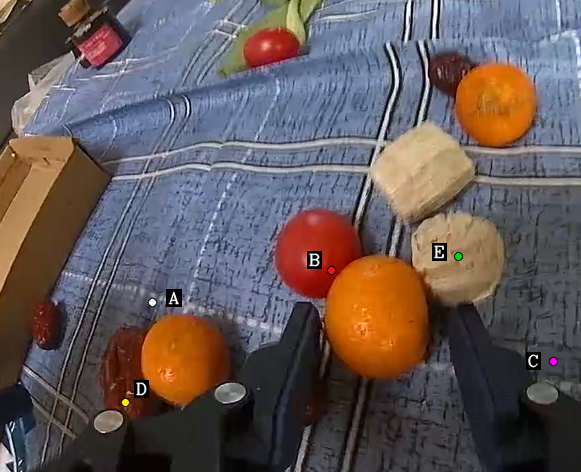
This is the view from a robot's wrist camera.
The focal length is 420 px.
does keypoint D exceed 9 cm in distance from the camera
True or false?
True

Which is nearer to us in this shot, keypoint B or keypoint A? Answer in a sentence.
Weighing keypoint B against keypoint A for camera distance, the nearer is keypoint B.

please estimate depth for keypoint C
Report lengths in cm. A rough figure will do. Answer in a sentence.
From the lens, keypoint C is about 10 cm away.

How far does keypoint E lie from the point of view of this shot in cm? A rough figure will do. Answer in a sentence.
The camera depth at keypoint E is 11 cm.

